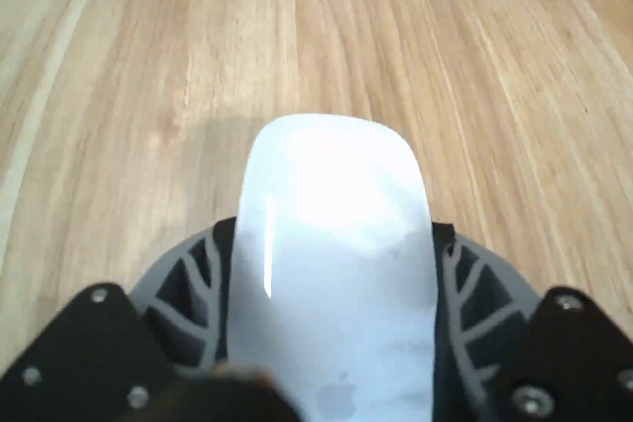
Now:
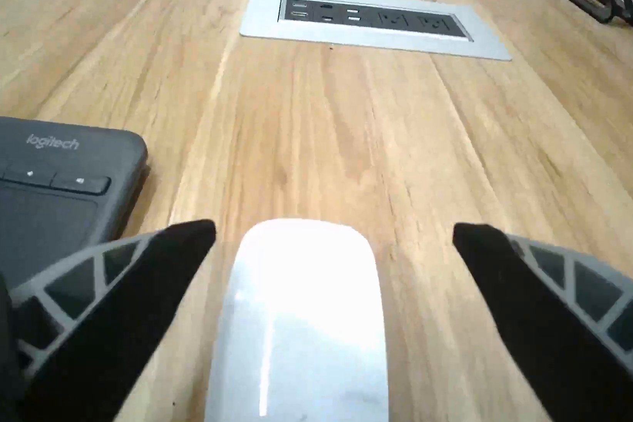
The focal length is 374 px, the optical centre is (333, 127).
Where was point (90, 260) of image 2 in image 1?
on the gripper
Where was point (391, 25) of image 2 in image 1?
out of view
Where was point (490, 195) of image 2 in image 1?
out of view
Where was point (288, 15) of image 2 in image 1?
out of view
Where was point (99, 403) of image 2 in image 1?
on the gripper
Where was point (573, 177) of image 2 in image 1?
out of view
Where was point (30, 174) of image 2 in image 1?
out of view
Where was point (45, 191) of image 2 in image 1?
out of view
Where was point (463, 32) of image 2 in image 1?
out of view
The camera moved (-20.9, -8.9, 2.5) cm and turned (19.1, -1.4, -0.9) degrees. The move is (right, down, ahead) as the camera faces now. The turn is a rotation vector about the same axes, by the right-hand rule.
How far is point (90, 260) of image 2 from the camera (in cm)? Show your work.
Match in image 1: it moves with the camera, so can't triangulate
Estimated depth ~ 7.5 cm
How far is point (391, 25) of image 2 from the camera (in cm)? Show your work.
Match in image 1: out of view, so can't triangulate
Estimated depth ~ 35.9 cm
